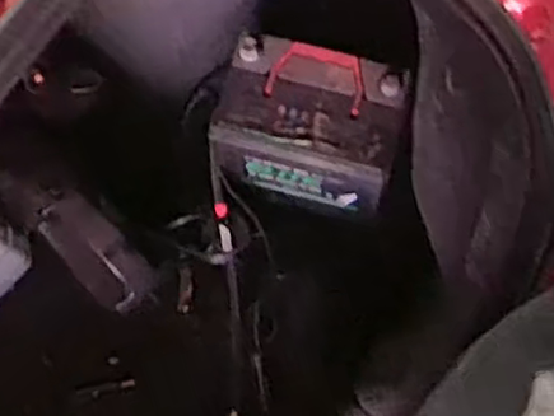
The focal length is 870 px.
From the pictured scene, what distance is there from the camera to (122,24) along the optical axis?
39.05 inches

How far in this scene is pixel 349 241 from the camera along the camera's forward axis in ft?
3.323

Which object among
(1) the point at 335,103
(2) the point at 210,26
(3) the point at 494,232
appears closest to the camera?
(3) the point at 494,232

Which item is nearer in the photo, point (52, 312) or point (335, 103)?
point (335, 103)

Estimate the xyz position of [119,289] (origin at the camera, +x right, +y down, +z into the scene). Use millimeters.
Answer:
(-182, 94, 1011)

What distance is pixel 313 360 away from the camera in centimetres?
104.5

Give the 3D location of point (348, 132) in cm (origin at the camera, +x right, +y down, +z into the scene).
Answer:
(7.4, -7.8, 89.7)

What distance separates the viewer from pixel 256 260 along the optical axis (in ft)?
3.401

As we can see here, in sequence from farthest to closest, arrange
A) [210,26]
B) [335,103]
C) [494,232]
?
[210,26] → [335,103] → [494,232]

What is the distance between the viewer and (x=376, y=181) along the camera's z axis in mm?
923

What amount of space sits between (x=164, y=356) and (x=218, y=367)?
67mm

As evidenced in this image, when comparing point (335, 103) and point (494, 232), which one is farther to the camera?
point (335, 103)

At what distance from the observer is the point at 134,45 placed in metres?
1.022

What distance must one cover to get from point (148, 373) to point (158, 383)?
17mm

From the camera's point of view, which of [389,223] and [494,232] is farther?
[389,223]

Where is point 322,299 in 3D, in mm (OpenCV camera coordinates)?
(55, 110, 1036)

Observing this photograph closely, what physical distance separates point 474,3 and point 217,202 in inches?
21.52

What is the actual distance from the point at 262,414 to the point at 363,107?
1.244 feet

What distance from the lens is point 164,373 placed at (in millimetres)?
1049

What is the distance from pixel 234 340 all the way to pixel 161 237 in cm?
15.2

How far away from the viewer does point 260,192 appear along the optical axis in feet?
3.344

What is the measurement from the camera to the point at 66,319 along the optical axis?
3.470 ft

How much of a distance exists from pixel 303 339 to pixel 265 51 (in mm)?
346
